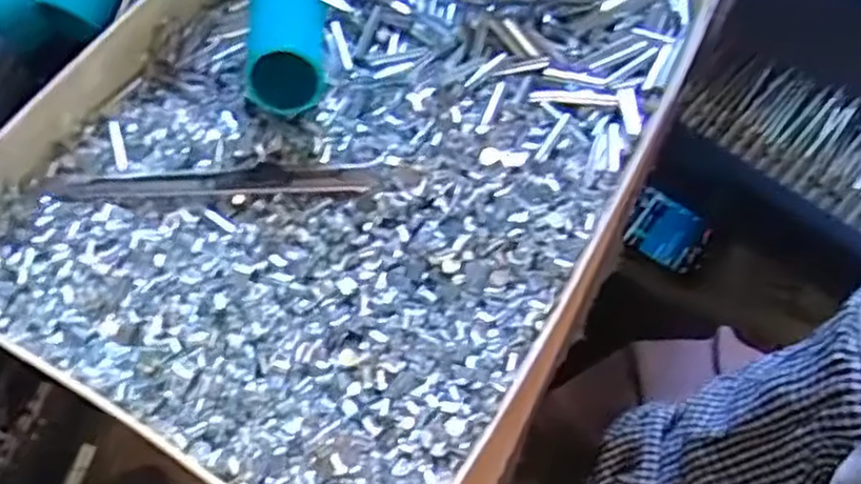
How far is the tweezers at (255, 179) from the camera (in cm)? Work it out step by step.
Opposite edges: (44, 186), (423, 174)
Actual size parallel to the image plane ≈ 15.4 cm
Apparent size = √((423 - 44)² + (186 - 174)²) = 379 px
Focal length ≈ 770 px
Distance from the camera = focal length × actual size / apparent size = 770 × 15.4 / 379 = 31.3 cm
